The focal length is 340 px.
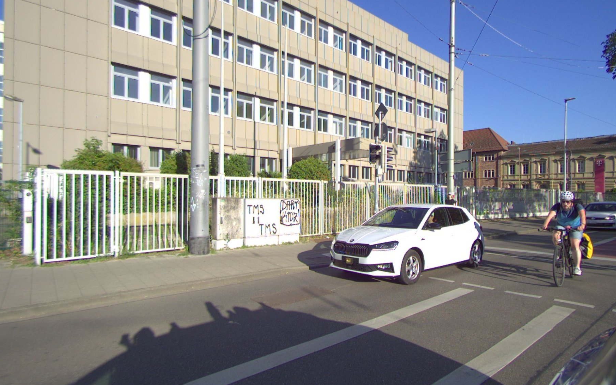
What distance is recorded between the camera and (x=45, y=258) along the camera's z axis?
7.08 meters

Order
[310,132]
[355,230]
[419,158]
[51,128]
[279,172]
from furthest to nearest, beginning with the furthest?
[419,158] > [310,132] > [279,172] > [51,128] > [355,230]

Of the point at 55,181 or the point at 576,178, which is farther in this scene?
the point at 576,178

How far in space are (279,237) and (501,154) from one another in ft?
252

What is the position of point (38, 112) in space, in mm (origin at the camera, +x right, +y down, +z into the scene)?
(-16129, -4618, 20299)

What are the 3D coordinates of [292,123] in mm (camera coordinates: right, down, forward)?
(-1533, -6559, 33311)

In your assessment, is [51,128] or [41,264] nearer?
[41,264]

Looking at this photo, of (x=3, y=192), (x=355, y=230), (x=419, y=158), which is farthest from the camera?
(x=419, y=158)

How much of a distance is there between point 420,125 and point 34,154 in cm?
4299

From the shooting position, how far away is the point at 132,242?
9.78 meters

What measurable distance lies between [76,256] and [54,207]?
3.67ft

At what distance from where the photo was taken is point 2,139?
19185mm

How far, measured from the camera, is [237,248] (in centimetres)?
925

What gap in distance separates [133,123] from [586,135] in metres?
79.1

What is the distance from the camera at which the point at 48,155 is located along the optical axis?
20553 millimetres

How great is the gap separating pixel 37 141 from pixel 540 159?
78.9 m

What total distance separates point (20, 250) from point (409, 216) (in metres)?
9.35

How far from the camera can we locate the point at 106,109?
22.6 m

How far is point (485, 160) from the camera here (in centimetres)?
7596

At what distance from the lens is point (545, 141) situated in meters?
70.8

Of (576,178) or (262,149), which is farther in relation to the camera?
(576,178)

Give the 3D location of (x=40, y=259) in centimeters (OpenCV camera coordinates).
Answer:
(-570, 137, 721)

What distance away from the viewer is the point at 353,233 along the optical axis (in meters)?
6.65
